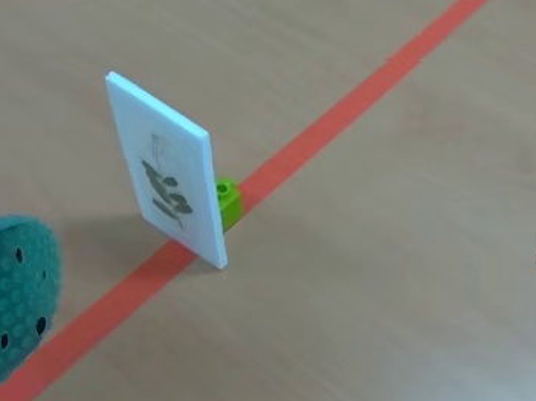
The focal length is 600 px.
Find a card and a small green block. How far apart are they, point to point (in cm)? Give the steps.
Card: at (168, 154), depth ~ 28.5 cm
Small green block: at (229, 197), depth ~ 34.2 cm
Difference across the image ~ 2.4 cm
Depth difference = 34.2 - 28.5 = 5.7 cm
Distance = sqrt(difference across the image**2 + depth difference**2) = sqrt(2.4**2 + 5.7**2) = 6.2 cm
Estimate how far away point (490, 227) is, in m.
0.368
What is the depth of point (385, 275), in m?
0.342
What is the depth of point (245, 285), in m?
0.332
